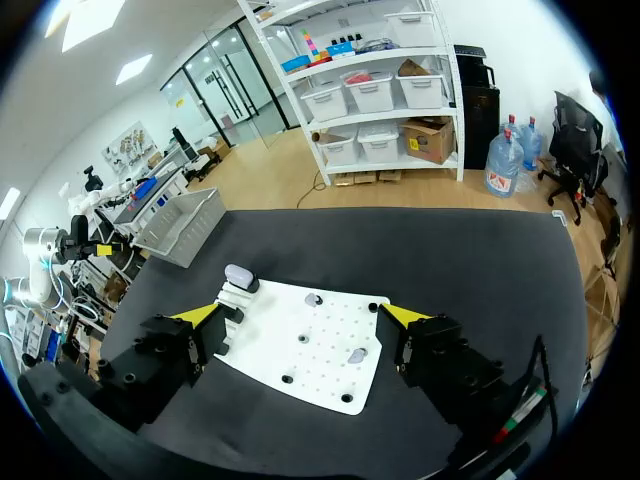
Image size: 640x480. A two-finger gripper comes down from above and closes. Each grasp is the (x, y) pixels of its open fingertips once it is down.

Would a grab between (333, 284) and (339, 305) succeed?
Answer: No

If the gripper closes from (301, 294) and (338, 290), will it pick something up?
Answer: No

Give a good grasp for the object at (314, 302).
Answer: [[313, 290], [316, 311]]

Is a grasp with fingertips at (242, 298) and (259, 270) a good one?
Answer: Yes

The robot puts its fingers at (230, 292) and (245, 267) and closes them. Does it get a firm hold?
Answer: Yes

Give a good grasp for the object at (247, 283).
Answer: [[238, 294], [252, 270]]

